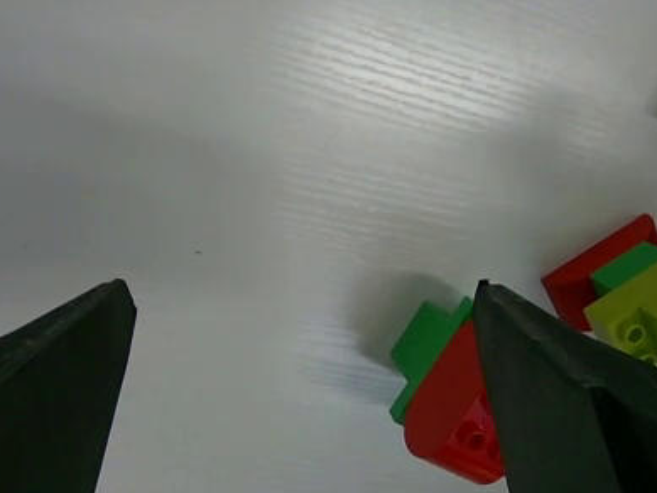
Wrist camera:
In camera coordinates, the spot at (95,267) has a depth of 11.1 in.
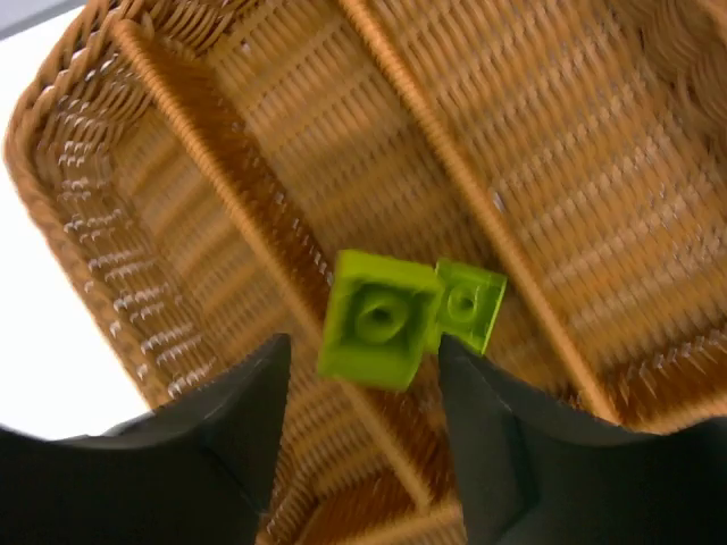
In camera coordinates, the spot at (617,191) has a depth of 7.7 in.
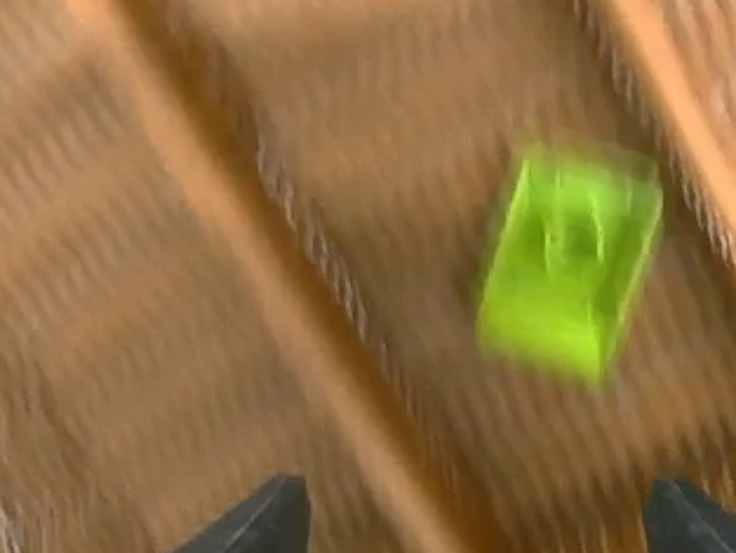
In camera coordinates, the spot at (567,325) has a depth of 8.0 in.
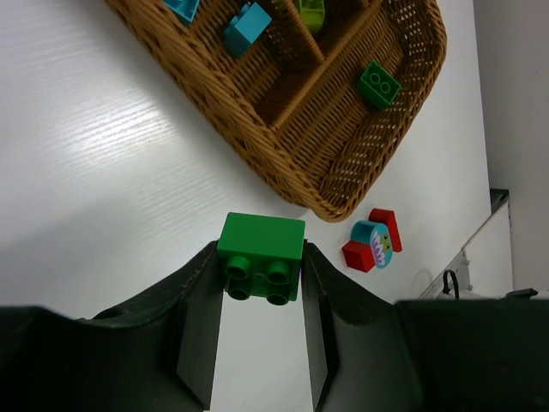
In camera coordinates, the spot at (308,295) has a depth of 4.3 in.
